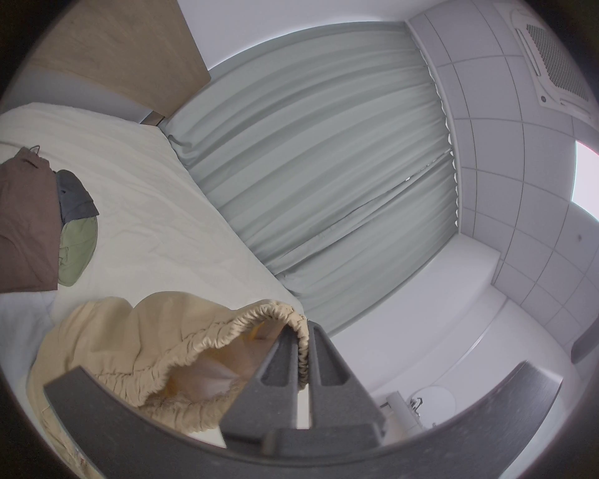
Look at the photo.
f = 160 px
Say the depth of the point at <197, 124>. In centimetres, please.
80.0
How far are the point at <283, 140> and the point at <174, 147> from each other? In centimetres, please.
74.4
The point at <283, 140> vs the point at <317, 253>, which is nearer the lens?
point at <283, 140>
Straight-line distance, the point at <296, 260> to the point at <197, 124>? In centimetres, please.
126.7
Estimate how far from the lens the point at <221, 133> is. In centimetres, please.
89.8
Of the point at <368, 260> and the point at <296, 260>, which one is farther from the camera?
point at <368, 260>
